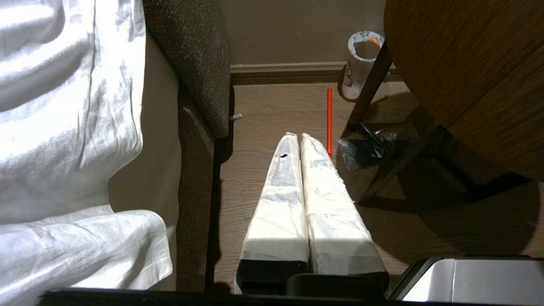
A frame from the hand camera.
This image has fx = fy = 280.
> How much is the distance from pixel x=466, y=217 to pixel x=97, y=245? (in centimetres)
79.5 cm
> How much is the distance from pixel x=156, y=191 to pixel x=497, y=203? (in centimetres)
80.8 cm
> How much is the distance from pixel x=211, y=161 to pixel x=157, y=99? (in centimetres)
28.0 cm
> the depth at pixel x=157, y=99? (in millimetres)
358 mm
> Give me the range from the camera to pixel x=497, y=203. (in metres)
0.692 m
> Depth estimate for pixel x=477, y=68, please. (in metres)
0.228 m
